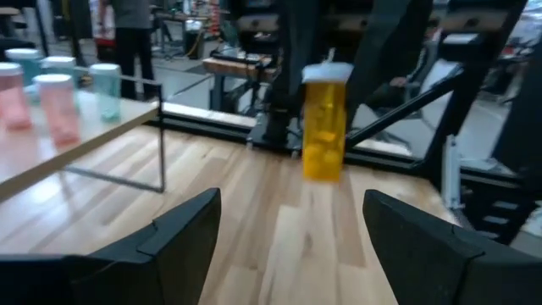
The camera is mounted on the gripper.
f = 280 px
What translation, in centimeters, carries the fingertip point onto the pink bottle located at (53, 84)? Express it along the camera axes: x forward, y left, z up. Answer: (12.8, 20.2, 8.1)
